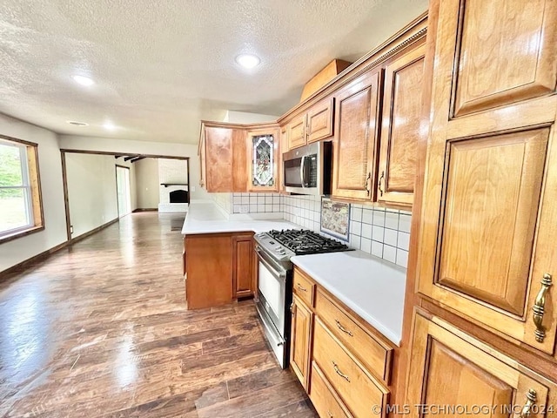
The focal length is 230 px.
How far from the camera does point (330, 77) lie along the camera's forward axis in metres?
1.85

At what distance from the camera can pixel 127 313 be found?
2.54m

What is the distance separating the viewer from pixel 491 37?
0.55 m

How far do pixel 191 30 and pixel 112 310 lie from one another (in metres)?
2.83

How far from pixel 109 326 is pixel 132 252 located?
2649mm

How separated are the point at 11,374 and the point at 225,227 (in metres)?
1.96

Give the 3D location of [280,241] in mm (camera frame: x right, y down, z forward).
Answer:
(19, 285, 2047)

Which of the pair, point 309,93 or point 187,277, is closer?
point 309,93

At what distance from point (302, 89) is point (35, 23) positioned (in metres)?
1.98

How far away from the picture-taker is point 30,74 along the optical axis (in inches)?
83.6

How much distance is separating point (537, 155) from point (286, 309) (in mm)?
1597

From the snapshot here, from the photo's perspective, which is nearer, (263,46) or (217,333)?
(263,46)

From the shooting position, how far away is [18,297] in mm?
2842

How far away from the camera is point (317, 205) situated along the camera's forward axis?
2475mm

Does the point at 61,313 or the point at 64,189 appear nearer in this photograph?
the point at 61,313

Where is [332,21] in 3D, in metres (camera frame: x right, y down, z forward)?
(0.32, -1.11, 1.38)

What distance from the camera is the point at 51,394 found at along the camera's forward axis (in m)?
1.56

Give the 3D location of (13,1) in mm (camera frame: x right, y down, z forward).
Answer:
(-1413, -1107, 1248)

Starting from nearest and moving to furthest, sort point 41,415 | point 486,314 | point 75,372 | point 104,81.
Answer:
point 486,314, point 41,415, point 75,372, point 104,81

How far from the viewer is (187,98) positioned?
2.69 meters

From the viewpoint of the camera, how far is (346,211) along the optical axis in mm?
2018

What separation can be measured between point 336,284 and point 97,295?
10.4ft

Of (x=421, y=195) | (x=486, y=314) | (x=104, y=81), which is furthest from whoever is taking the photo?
(x=104, y=81)
